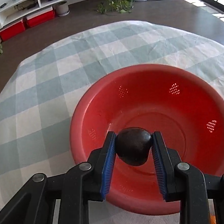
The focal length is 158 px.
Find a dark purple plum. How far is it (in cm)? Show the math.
Pixel: (133, 150)
Opposite edges: (115, 140), (149, 151)
Size in pixels = √((149 − 115)² + (151 − 140)²) = 36 px
Actual size ≈ 2.5 cm
Distance = focal length × actual size / size in pixels = 158 × 2.5 / 36 = 11.0 cm
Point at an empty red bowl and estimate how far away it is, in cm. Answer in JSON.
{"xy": [189, 96], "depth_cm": 22.6}
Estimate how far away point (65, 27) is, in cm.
137.7
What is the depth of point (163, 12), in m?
1.577
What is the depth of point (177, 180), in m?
0.072
